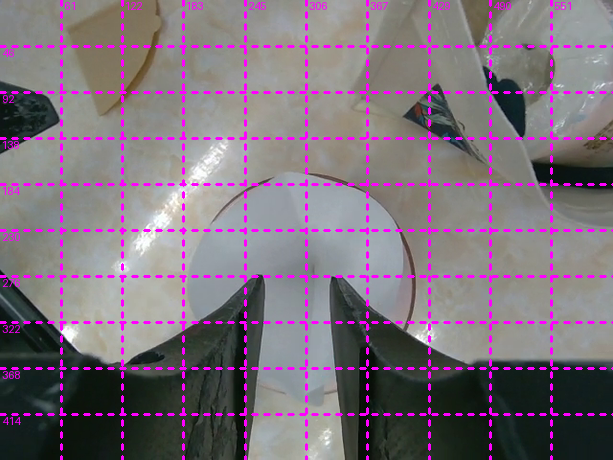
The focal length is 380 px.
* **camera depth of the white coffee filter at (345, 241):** 18cm
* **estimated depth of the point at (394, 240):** 18cm
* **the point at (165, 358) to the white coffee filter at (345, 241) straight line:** 12cm
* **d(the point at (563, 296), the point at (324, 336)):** 32cm
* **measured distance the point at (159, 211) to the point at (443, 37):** 35cm
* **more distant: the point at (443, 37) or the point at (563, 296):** The point at (563, 296)
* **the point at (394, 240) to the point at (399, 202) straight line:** 23cm
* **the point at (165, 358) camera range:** 7cm
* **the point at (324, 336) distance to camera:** 18cm
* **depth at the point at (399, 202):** 40cm
